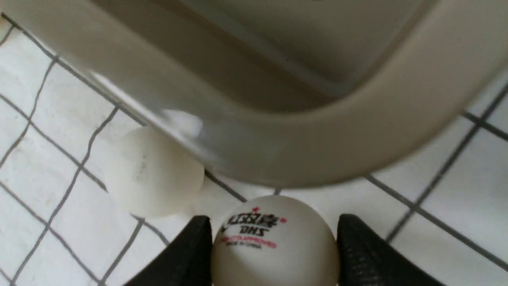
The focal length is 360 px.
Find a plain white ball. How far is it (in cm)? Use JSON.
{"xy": [154, 175], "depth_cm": 13.9}
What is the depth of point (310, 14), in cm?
15.7
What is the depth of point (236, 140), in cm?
6.7
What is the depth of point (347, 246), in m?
0.102
